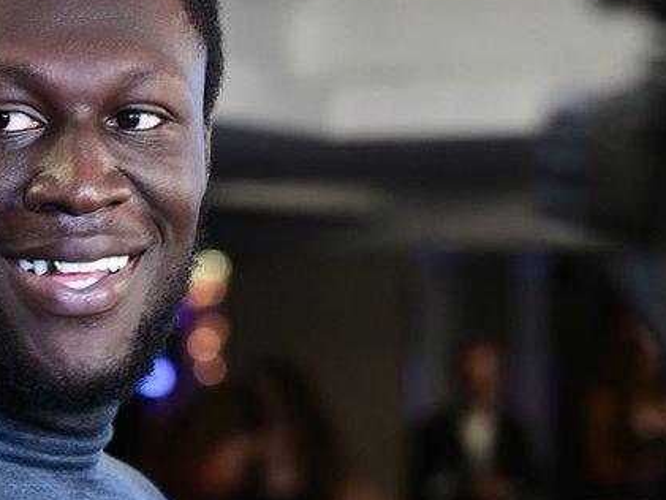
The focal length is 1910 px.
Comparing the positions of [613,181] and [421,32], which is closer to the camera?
[613,181]

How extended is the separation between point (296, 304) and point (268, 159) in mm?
2282

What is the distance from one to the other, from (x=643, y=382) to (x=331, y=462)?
113 inches

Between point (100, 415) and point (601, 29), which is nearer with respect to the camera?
point (100, 415)

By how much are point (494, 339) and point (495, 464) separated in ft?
6.75

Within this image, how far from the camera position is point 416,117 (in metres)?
6.01

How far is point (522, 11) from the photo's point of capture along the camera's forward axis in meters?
5.77

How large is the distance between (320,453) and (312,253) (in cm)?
427

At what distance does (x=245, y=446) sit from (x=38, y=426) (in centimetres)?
391

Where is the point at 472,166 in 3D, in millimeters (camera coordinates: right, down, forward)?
(537, -320, 7357)

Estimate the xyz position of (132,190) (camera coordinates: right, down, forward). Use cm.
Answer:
(-12, -4, 114)

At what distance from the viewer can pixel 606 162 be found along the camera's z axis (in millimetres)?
687

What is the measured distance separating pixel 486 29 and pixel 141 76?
4810 millimetres

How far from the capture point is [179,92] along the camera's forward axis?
1.14 m

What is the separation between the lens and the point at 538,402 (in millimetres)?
8240

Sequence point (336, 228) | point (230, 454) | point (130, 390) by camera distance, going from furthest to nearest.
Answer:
point (336, 228)
point (230, 454)
point (130, 390)

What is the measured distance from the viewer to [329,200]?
337 inches

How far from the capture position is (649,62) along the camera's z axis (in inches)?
28.1

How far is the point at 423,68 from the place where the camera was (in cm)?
596

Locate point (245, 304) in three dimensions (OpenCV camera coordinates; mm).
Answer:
(-429, 269, 9397)

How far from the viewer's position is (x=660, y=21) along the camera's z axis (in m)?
0.74

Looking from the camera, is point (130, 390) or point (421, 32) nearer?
point (130, 390)

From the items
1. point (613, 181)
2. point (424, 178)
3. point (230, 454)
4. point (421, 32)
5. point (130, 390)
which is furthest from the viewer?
point (424, 178)
